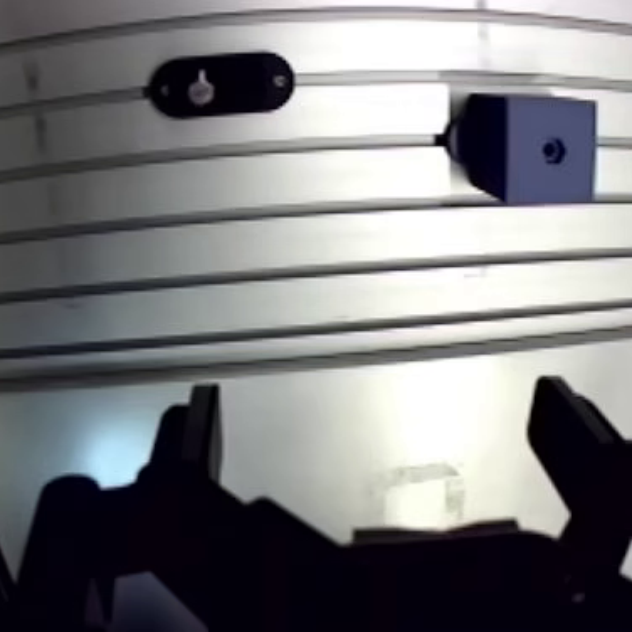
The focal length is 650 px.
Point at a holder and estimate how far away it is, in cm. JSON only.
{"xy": [219, 86], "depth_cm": 44.0}
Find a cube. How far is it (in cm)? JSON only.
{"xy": [533, 148], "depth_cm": 40.9}
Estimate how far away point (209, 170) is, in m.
0.475
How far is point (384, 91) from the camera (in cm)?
45.9
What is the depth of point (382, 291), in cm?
51.8
